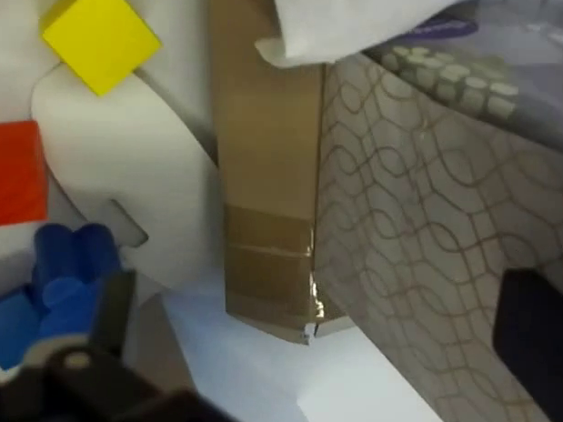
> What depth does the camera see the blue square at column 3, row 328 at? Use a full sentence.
Relative to the camera, the blue square at column 3, row 328 sits at a depth of 27.7 centimeters.
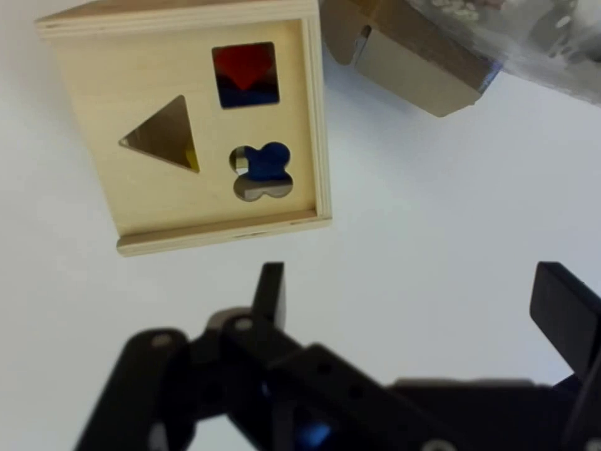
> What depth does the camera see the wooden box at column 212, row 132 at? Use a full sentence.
Relative to the camera, the wooden box at column 212, row 132 sits at a depth of 26.9 centimeters.
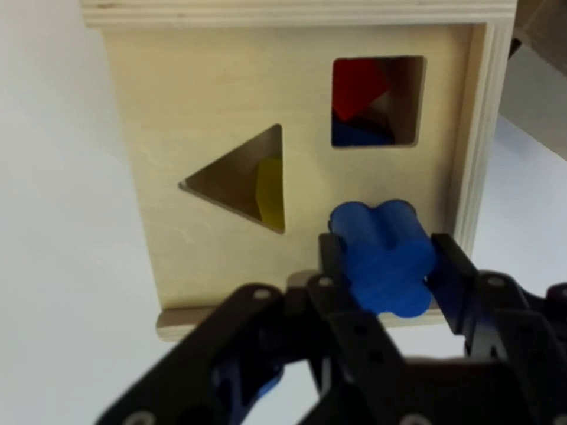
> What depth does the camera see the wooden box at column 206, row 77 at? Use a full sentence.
Relative to the camera, the wooden box at column 206, row 77 sits at a depth of 15.2 centimeters.
